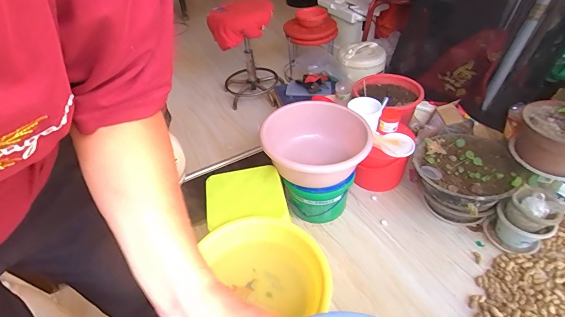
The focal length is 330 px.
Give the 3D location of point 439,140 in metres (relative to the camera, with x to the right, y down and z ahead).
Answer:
(0.610, -0.071, 1.272)

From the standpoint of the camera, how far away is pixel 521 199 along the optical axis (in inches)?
40.02

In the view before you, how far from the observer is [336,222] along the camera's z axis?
1279 mm

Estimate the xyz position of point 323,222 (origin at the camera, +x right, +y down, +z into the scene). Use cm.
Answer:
(15.4, 24.2, 124.7)

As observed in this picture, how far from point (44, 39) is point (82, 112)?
0.09 metres

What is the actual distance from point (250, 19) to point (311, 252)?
4.145 feet

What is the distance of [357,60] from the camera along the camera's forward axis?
1.79 m

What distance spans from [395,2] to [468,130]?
3.434 ft

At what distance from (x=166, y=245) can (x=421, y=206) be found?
3.998 ft

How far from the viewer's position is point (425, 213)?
1255 mm

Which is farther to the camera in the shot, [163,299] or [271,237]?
[271,237]

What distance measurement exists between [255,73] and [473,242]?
4.887 ft

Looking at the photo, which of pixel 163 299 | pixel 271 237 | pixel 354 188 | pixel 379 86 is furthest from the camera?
pixel 379 86

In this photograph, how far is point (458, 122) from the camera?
4.536ft

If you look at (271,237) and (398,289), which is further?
(398,289)

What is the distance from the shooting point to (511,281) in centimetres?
102.8

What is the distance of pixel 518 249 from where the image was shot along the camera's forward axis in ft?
3.60

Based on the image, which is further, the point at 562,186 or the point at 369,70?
the point at 369,70

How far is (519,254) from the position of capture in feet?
3.56

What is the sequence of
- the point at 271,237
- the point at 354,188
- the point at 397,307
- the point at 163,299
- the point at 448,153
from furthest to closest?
the point at 354,188, the point at 448,153, the point at 397,307, the point at 271,237, the point at 163,299

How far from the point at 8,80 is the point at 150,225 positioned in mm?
130

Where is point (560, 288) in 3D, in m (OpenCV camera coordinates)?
(0.847, 0.397, 0.998)

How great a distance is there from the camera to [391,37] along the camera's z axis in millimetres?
2143
